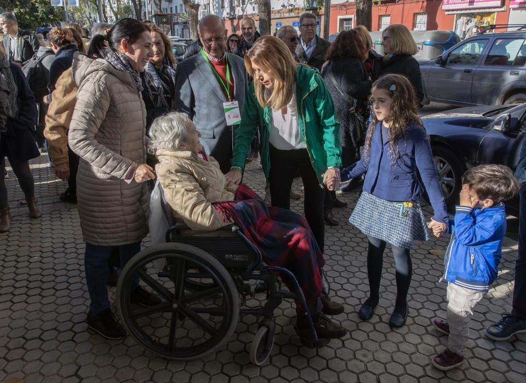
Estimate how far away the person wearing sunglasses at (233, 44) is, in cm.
759.4
